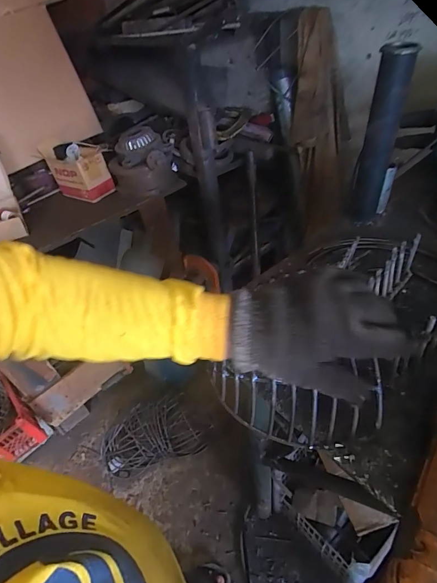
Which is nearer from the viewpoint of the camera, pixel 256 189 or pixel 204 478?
pixel 204 478

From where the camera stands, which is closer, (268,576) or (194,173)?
(268,576)

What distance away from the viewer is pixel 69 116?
4.302 ft

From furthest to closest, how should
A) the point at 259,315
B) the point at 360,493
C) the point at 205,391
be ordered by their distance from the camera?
the point at 205,391 → the point at 360,493 → the point at 259,315

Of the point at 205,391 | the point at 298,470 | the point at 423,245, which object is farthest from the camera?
the point at 205,391

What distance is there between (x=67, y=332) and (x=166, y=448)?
107.6cm

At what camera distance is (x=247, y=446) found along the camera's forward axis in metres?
1.216

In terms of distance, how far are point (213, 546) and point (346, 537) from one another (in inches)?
16.53

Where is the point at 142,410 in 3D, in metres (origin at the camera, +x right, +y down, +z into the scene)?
(-0.282, 0.445, 1.292)

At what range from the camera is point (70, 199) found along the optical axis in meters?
1.388

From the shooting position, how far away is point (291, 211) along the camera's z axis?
54.07 inches

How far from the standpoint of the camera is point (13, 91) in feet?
4.248

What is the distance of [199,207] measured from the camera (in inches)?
55.31

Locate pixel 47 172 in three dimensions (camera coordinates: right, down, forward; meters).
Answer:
(-0.669, -0.464, 1.340)

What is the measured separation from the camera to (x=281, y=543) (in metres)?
1.035

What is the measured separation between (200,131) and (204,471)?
1149 millimetres

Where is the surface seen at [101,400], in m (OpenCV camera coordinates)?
(-0.504, 0.467, 1.489)

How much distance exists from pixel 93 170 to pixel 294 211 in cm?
76.5

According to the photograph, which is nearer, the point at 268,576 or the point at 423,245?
the point at 423,245

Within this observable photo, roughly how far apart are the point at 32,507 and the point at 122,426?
1.093 meters

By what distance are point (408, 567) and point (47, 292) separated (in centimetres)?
35.9

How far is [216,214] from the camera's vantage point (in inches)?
55.61

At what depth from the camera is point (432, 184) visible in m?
0.727
